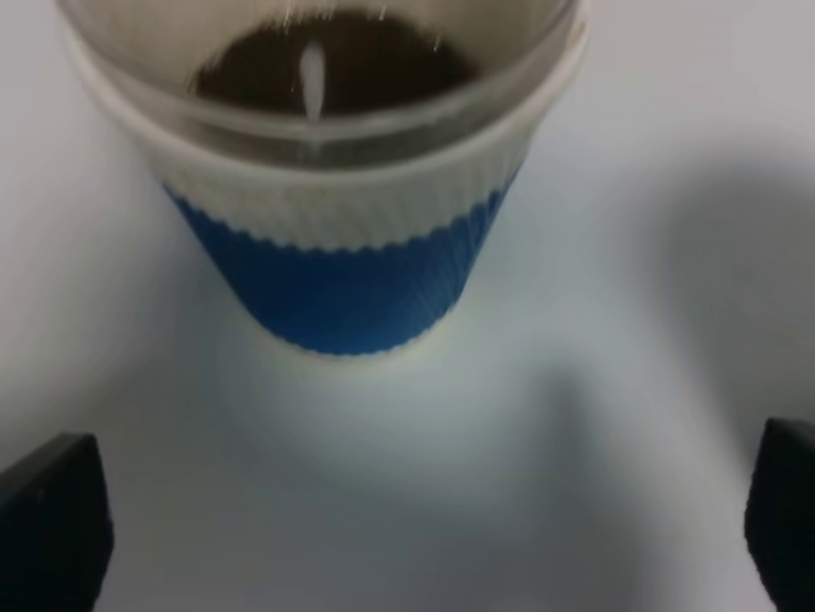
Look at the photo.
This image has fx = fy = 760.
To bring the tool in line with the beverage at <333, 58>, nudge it left.
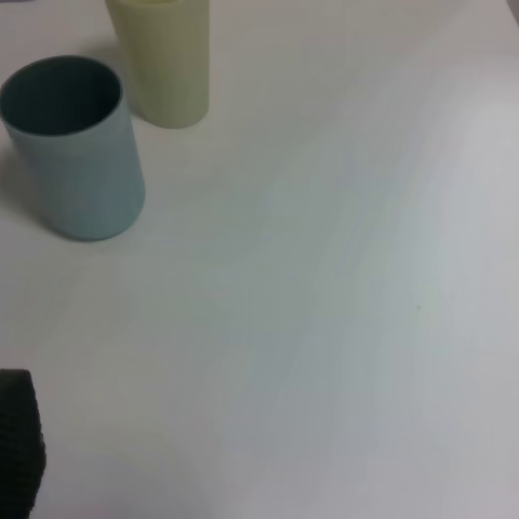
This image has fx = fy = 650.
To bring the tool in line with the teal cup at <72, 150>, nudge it left.
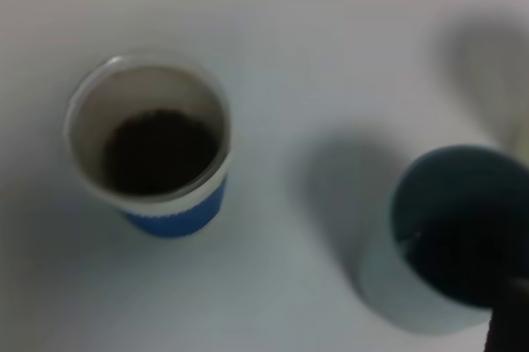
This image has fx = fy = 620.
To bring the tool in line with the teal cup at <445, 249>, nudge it right.
